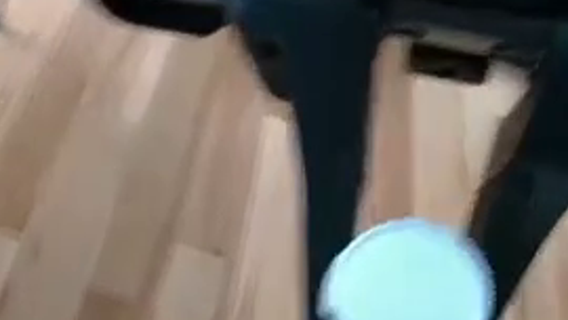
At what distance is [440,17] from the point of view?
14.5cm

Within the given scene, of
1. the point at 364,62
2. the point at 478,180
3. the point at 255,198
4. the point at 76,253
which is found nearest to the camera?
the point at 364,62

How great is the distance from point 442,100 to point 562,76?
1.671 feet

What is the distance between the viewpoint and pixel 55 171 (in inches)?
16.85

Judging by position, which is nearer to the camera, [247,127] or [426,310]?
[426,310]

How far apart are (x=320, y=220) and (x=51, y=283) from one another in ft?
0.952

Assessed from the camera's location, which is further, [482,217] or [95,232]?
[95,232]

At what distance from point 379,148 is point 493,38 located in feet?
1.369

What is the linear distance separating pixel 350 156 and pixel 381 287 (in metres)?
0.031

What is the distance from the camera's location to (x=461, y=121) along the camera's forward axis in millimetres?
625

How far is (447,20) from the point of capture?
145 millimetres

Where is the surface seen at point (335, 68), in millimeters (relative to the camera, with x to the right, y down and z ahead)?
(9, -17, 130)

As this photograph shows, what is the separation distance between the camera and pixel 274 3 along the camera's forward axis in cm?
12.8

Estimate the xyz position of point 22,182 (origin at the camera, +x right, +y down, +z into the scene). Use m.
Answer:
(-0.160, 0.014, 0.415)

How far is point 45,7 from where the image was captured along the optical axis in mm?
514

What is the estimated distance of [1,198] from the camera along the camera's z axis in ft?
1.319

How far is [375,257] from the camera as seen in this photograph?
11.3 cm

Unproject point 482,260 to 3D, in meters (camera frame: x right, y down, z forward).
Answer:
(0.044, 0.022, 0.148)

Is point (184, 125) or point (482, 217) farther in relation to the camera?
point (184, 125)

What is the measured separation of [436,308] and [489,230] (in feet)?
0.139

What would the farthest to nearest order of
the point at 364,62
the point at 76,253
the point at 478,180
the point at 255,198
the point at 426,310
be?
the point at 478,180 > the point at 255,198 > the point at 76,253 > the point at 364,62 > the point at 426,310

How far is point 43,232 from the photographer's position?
39.8 cm
